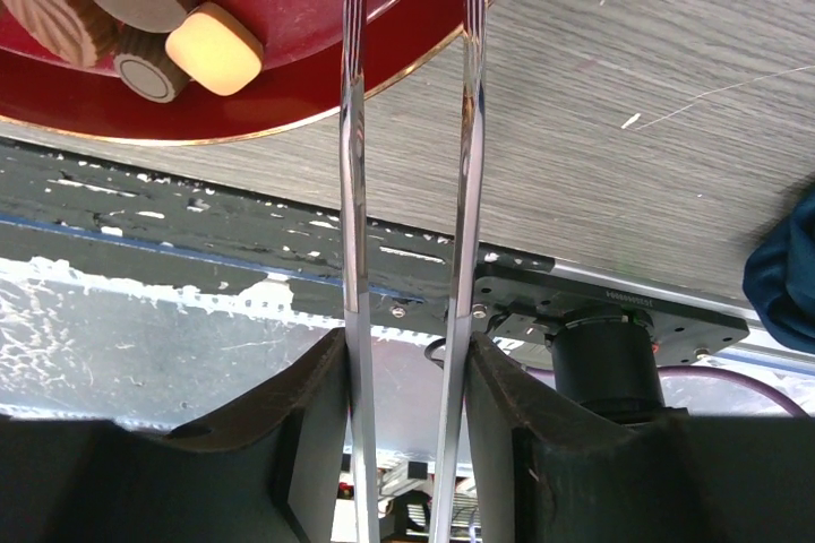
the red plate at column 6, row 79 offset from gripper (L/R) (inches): 5.7 to the left
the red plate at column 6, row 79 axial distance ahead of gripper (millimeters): 87
